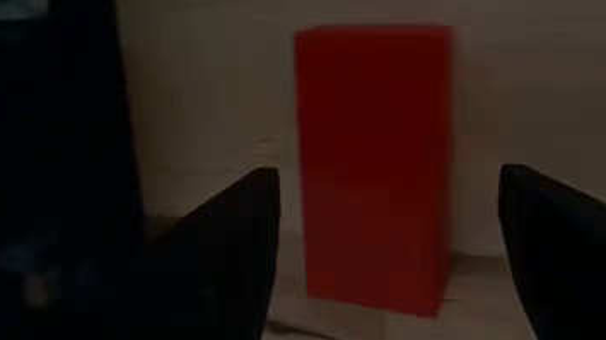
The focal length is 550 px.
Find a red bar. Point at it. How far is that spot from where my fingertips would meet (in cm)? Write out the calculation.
Where the fingertips would meet: pixel (389, 188), depth ≈ 11.0 cm
Red bar: pixel (374, 164), depth ≈ 11.5 cm
Forward = object depth - fingertip depth = 11.5 - 11.0 = 0.5 cm
Right of the fingertips ≈ -0.3 cm
Down from the fingertips ≈ -0.4 cm
Total distance = √(forward² + right² + down²) = √(0.5² + (-0.3)² + (-0.4)²) = 0.7 cm
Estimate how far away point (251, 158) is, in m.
0.145
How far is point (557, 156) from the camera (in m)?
0.118
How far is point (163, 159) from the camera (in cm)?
15.6
